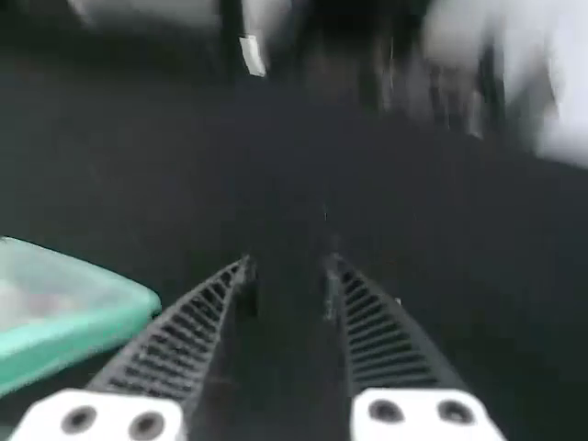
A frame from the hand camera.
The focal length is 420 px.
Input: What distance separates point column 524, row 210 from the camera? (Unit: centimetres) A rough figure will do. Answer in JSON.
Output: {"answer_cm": 34}
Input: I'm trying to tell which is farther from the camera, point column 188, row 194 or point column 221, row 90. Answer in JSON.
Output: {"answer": "point column 221, row 90"}
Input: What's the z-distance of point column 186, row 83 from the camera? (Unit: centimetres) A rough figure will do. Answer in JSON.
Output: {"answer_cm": 40}
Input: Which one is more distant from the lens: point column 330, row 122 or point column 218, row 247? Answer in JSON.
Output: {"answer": "point column 330, row 122"}
